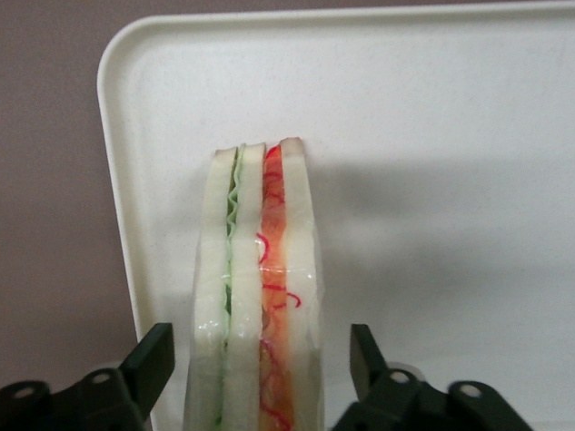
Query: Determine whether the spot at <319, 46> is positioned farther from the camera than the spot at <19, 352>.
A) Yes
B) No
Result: B
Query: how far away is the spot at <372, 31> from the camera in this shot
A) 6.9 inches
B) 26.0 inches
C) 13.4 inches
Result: A
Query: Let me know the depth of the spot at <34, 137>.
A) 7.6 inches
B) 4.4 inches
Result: A
